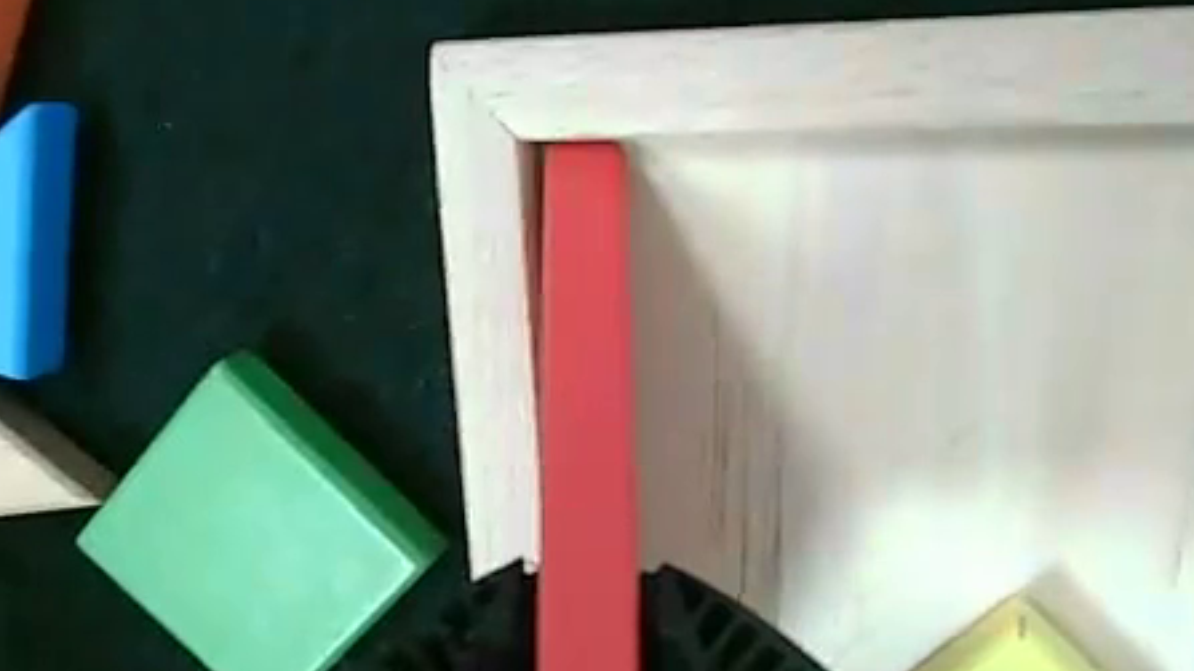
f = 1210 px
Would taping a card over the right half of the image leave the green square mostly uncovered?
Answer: yes
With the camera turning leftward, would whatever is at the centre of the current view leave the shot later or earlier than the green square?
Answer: earlier
